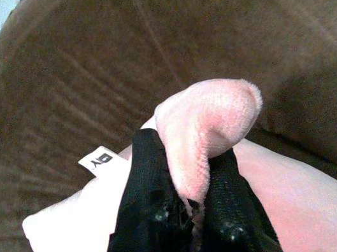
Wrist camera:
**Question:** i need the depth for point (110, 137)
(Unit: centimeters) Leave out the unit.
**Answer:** 47.7

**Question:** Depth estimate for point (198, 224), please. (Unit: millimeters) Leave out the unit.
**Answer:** 64

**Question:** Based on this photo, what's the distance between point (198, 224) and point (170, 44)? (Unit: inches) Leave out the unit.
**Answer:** 11.3

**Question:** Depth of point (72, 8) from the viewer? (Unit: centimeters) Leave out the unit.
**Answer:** 35.3

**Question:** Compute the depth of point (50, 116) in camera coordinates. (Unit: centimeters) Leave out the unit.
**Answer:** 44.9

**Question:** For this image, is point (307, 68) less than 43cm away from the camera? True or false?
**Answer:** true

